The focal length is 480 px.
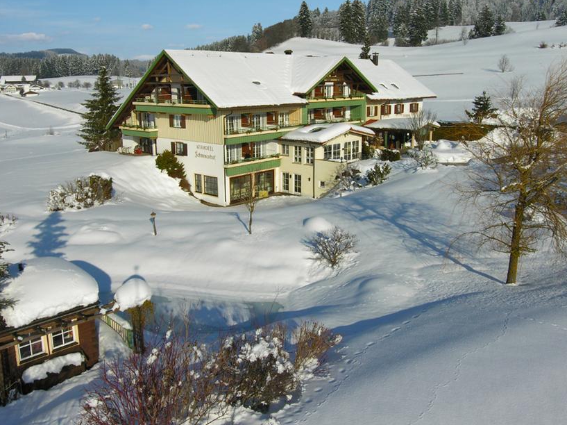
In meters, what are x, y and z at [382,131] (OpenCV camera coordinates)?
(9.15, -7.54, 44.65)

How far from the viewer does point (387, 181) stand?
32.3 metres

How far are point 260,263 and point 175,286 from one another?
3.99 metres

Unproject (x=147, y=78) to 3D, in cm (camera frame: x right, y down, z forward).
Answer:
(-1049, -1030, 3642)

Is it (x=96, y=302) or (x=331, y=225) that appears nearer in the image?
(x=96, y=302)

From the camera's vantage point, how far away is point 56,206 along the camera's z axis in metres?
26.9

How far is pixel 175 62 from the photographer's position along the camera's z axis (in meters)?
33.9

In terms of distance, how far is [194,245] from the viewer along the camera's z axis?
77.7ft

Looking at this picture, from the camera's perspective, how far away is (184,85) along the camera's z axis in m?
35.3

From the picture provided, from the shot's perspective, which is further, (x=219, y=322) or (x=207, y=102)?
(x=207, y=102)

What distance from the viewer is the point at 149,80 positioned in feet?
122

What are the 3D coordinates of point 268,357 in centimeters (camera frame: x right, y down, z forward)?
(-36, 339, 1145)

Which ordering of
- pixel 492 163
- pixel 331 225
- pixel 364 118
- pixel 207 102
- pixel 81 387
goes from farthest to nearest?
pixel 364 118 > pixel 207 102 > pixel 331 225 > pixel 492 163 > pixel 81 387

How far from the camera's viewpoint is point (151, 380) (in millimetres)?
9866

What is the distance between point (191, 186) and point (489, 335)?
26271 mm

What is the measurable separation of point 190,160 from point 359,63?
24.0 m

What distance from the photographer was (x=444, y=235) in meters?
23.4

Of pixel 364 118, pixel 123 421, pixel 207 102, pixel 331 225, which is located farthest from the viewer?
pixel 364 118

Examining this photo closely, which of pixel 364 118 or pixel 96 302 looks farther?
pixel 364 118

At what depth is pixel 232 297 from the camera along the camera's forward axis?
20.6 meters

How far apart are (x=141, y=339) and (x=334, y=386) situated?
6.84 meters

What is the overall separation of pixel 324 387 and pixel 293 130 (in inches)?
1089

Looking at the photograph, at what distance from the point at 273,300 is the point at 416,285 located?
5.77 m
